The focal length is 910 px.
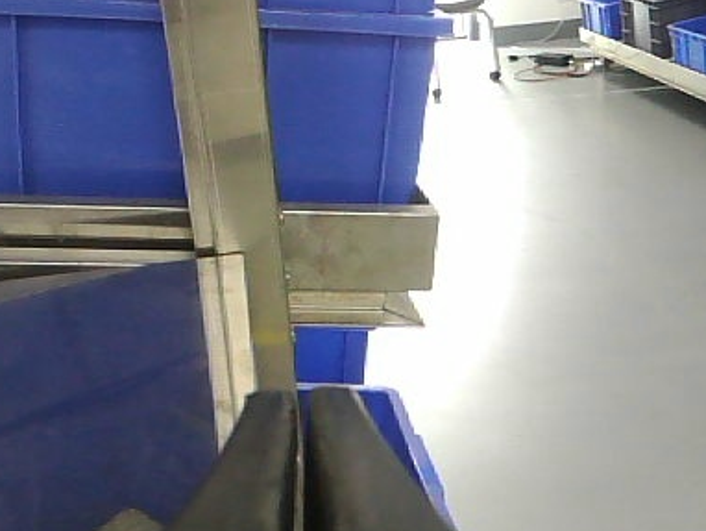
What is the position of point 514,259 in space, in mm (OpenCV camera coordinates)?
(405, -14, 2343)

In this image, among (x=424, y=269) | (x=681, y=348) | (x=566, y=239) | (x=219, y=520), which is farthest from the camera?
(x=566, y=239)

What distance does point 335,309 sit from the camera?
74.1 cm

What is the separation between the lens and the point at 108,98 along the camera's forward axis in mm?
686

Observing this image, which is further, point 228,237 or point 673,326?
point 673,326

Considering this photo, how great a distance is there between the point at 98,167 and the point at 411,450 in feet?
1.75

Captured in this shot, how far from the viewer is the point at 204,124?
60.5cm

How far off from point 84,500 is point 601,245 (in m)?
2.14

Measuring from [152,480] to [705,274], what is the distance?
6.599 ft

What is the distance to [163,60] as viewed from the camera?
2.229 ft

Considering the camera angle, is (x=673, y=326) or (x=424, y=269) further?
(x=673, y=326)

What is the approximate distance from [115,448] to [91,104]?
1.130ft

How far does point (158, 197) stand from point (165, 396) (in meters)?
0.29

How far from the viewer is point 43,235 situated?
67.2cm

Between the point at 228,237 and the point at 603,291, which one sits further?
the point at 603,291

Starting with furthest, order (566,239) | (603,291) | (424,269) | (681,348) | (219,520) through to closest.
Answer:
(566,239) → (603,291) → (681,348) → (424,269) → (219,520)

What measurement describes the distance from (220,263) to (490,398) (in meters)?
1.23

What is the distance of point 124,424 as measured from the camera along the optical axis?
445mm

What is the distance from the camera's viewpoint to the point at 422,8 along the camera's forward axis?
690mm

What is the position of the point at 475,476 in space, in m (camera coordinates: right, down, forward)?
(0.203, 0.351, 1.563)

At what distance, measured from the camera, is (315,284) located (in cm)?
71.5

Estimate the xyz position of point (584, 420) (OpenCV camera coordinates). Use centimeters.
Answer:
(41.3, 27.8, 169.4)

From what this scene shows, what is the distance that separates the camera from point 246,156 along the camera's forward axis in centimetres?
61.5
